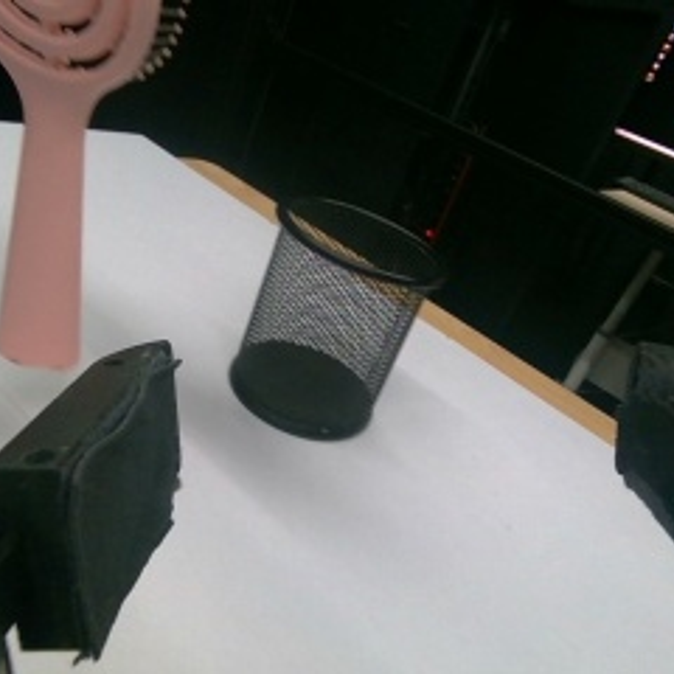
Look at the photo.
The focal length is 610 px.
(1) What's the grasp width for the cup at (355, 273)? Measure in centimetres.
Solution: approx. 7.3 cm
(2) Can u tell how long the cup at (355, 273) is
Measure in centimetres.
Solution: approx. 12.5 cm
